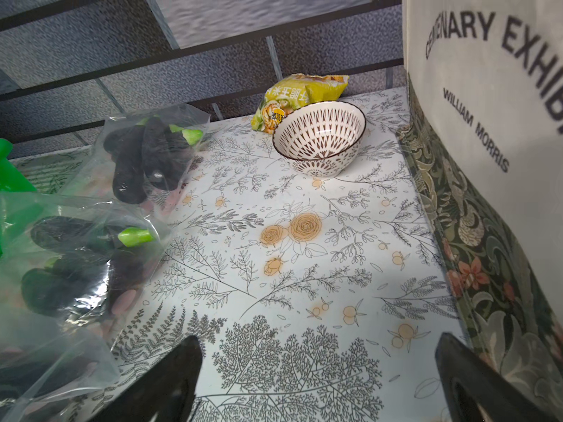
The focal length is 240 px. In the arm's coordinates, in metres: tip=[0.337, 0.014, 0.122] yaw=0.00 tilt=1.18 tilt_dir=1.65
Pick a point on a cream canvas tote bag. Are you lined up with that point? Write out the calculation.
Cream canvas tote bag: pixel (524, 146)
Where the gripper would land if lowered straight down: (346, 387)
Offset right in the image ≈ 0.105 m
Offset up in the image ≈ 0.074 m
Image right, in the arm's axes = (cos(yaw), sin(yaw)) = (cos(0.00), sin(0.00)) = (1.000, 0.000)
Image up, in the arm's axes = (-sin(yaw), cos(yaw)) = (0.000, 1.000)
Move = offset right × image right + offset up × image up = 0.105 × (1.000, 0.000) + 0.074 × (0.000, 1.000) = (0.105, 0.074) m
Goal = tip + move = (0.337, 0.014) + (0.105, 0.074) = (0.442, 0.088) m
Length of the move = √(0.105² + 0.074²) = 0.128 m
Lined up (within 0.02 m)? 0.128 ≥ 0.02, so no
